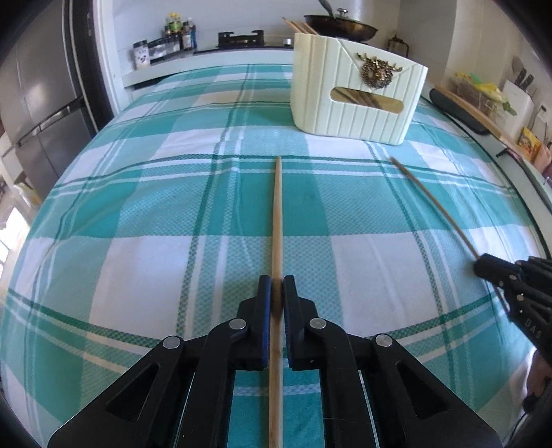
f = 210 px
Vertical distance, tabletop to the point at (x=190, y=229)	0.00 m
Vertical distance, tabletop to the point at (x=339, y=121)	0.02 m
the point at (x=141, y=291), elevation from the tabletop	0.00 m
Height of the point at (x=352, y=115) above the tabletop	0.03 m
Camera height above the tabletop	0.12 m
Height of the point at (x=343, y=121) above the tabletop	0.02 m
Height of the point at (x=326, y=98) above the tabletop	0.05 m
